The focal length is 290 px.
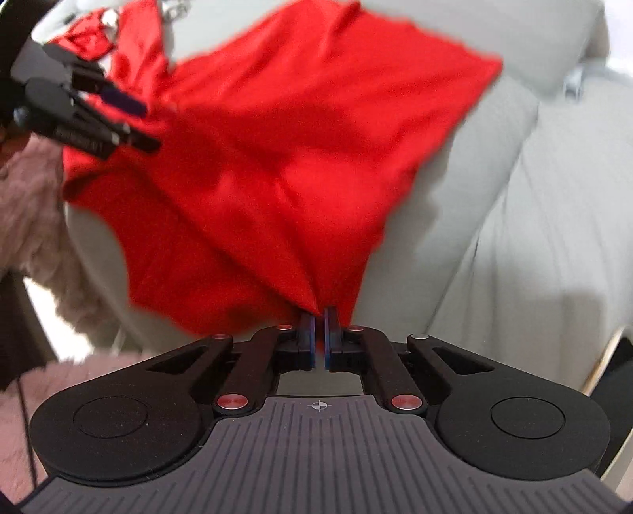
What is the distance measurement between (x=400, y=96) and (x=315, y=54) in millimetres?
130

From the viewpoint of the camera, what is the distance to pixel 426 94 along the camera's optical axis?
0.286m

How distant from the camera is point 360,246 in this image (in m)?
0.219

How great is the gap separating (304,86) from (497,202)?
23.5 cm

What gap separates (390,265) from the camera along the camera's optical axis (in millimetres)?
230

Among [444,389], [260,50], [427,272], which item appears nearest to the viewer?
[444,389]

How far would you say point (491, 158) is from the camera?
0.264 m

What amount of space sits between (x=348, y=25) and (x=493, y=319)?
43.2 cm

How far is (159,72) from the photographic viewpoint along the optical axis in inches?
12.49

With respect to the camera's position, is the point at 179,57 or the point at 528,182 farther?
the point at 179,57

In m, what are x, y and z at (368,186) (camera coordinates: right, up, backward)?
(0.036, 0.064, -0.238)

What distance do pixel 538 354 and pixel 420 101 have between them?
10.90 inches

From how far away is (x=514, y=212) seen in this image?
23.6 cm

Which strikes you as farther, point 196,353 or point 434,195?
point 434,195

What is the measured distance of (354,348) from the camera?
95mm

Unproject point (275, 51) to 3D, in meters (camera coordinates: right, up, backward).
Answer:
(-0.067, 0.285, -0.320)

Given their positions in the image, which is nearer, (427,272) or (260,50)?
(427,272)

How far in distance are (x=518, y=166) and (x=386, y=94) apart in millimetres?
165

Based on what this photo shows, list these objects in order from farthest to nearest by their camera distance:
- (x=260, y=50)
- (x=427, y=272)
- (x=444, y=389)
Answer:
(x=260, y=50)
(x=427, y=272)
(x=444, y=389)

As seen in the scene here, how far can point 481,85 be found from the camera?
0.950ft

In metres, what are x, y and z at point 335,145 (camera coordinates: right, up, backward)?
(0.010, 0.111, -0.263)

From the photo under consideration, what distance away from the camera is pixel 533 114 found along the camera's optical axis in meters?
0.291
